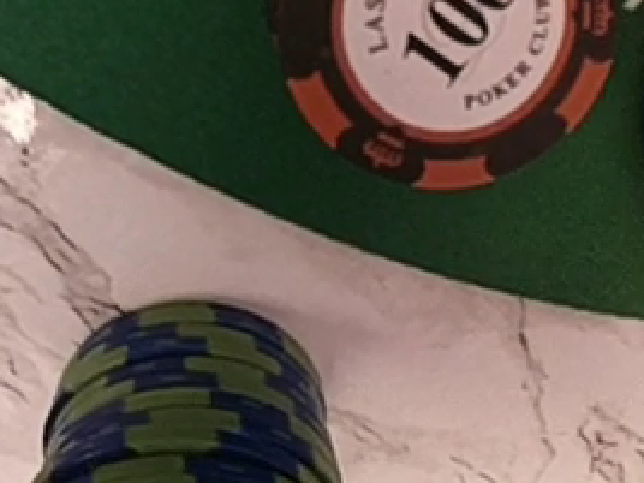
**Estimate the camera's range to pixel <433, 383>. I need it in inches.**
Close to 5.0 in.

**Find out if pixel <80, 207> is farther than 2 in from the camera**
Yes

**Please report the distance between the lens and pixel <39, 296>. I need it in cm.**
Maybe 11.1 cm.

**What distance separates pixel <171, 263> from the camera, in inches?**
I'd estimate 4.4 in.

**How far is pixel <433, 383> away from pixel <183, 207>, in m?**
About 0.048 m apart.

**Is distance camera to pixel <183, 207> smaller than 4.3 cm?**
No

